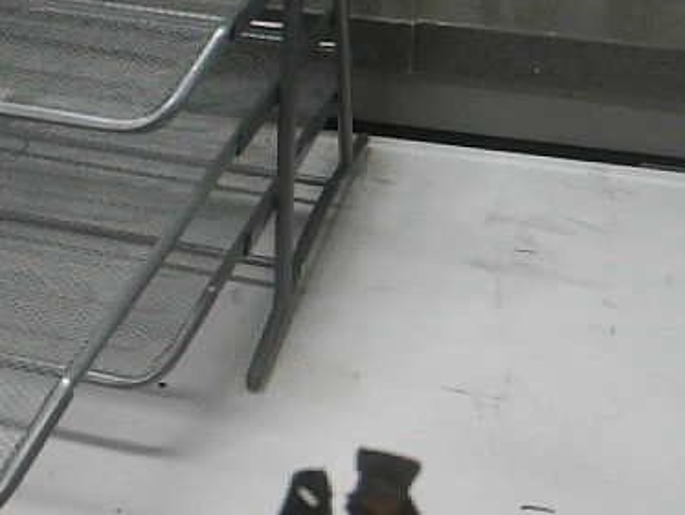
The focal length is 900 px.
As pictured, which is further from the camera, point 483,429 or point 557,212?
point 557,212

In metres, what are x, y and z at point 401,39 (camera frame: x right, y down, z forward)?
(0.042, -0.155, 0.654)

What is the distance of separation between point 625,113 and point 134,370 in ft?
1.356

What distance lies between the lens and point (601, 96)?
653 millimetres

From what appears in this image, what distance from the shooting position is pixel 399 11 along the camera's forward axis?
2.155 ft

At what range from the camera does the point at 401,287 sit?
553 millimetres

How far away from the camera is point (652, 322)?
1.743ft

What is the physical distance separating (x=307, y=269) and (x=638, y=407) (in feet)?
0.690

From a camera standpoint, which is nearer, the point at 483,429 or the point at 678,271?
the point at 483,429

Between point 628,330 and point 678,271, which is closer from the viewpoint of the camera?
point 628,330

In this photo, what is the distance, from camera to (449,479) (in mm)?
429

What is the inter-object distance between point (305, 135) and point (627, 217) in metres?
0.233

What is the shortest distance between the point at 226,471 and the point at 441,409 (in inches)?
4.58

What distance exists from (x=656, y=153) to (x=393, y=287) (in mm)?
252

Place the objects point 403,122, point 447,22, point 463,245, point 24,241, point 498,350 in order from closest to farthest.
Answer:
point 498,350 < point 24,241 < point 463,245 < point 447,22 < point 403,122

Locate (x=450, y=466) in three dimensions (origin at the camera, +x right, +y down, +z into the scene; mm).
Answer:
(52, 101, 436)

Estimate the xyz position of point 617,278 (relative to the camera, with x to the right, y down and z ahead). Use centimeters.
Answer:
(17.1, 1.3, 56.6)

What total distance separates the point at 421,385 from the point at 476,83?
0.274 m

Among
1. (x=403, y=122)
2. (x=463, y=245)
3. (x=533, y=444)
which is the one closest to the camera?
(x=533, y=444)

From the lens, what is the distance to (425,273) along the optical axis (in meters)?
0.566

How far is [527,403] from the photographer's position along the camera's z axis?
47.2cm

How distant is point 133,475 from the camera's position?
423mm

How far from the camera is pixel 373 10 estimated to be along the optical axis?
0.659m
